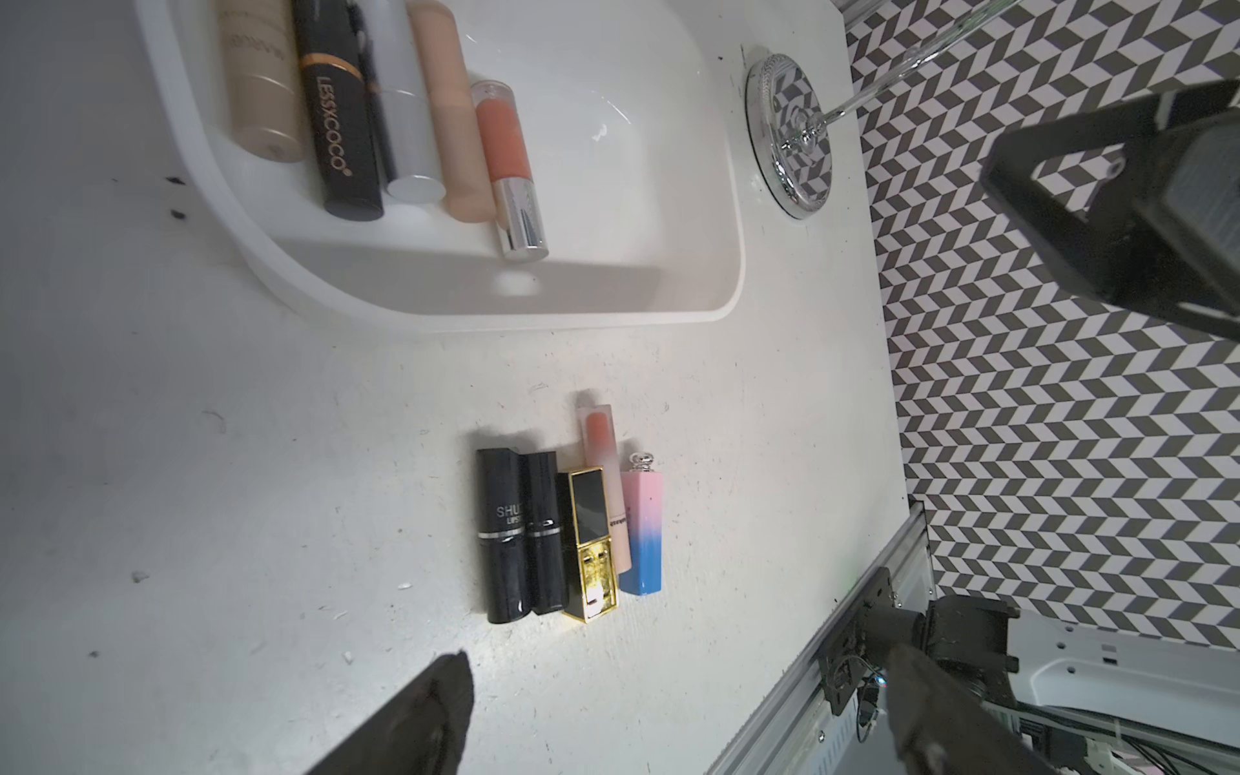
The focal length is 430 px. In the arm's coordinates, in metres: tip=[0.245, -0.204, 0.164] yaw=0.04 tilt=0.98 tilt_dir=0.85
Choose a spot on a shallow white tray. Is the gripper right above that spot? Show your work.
Shallow white tray: at (600, 66)
Going straight down, the gripper lands at: (422, 577)
Offset right in the image ≈ 0.057 m
Offset up in the image ≈ 0.266 m
Image right, in the arm's axes = (cos(yaw), sin(yaw)) = (cos(0.04), sin(0.04)) = (0.999, 0.040)
Image up, in the arm's axes = (-sin(yaw), cos(yaw)) = (-0.040, 0.999)
Move = offset right × image right + offset up × image up = 0.057 × (0.999, 0.040) + 0.266 × (-0.040, 0.999) = (0.046, 0.268) m
Goal = tip + move = (0.245, -0.204) + (0.046, 0.268) = (0.291, 0.064) m
Distance to move = √(0.046² + 0.268²) = 0.272 m
Lined up (within 0.02 m)? 0.272 ≥ 0.02, so no
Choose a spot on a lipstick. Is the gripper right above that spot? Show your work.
Lipstick: at (591, 415)
Going straight down, the gripper lands at: (422, 577)
Offset right in the image ≈ 0.085 m
Offset up in the image ≈ 0.081 m
Image right, in the arm's axes = (cos(yaw), sin(yaw)) = (cos(0.04), sin(0.04)) = (0.999, 0.040)
Image up, in the arm's axes = (-sin(yaw), cos(yaw)) = (-0.040, 0.999)
Move = offset right × image right + offset up × image up = 0.085 × (0.999, 0.040) + 0.081 × (-0.040, 0.999) = (0.082, 0.084) m
Goal = tip + move = (0.245, -0.204) + (0.082, 0.084) = (0.327, -0.120) m
Distance to move = √(0.082² + 0.084²) = 0.117 m
Lined up (within 0.02 m)? 0.117 ≥ 0.02, so no
